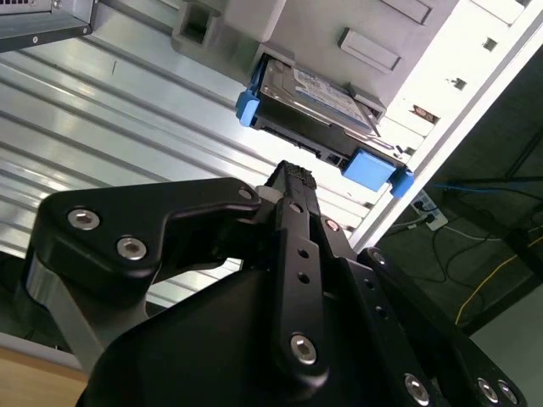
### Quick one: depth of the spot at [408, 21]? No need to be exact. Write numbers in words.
twenty-nine centimetres

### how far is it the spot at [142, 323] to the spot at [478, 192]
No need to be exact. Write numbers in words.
one hundred forty-four centimetres

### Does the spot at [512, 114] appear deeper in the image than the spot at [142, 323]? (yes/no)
yes

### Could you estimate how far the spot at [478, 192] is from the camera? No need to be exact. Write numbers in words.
one hundred twenty-five centimetres

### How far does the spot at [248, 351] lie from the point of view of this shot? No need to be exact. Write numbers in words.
seven centimetres

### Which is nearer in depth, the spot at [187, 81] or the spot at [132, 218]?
the spot at [132, 218]

